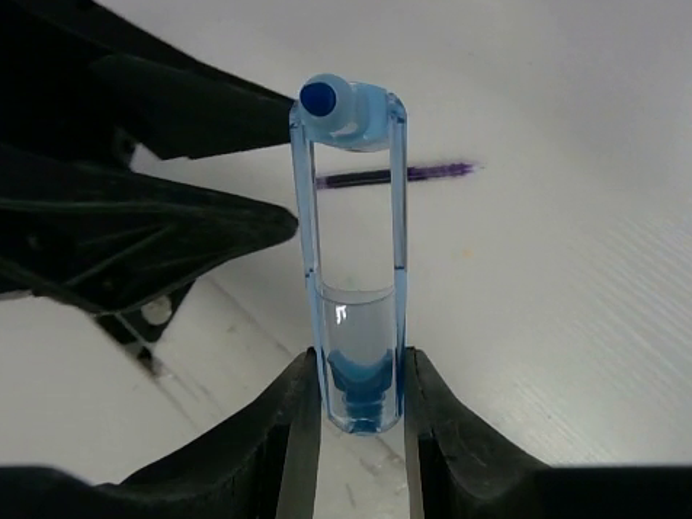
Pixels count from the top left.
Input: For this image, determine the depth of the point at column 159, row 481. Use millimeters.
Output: The depth is 69 mm.
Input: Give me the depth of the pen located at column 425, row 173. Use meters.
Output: I'd say 0.371 m.
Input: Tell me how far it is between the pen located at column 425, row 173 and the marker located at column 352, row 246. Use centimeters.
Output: It comes to 7.2 cm.
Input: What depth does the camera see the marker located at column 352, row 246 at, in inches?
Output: About 15.8 in from the camera.
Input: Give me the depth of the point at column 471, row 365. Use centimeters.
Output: About 37.1 cm.
